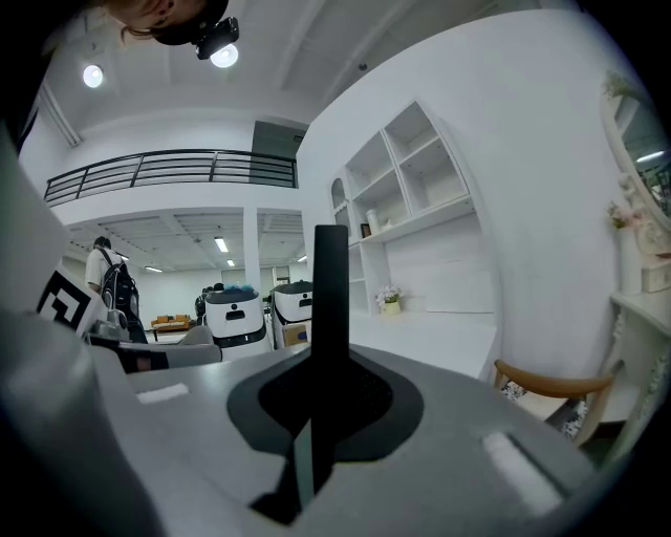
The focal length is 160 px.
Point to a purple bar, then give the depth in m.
no purple bar in view
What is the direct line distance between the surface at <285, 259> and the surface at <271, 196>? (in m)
about 2.88 metres
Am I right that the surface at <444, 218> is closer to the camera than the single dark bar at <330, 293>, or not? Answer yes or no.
no
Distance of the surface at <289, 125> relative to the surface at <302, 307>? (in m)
about 4.10 metres
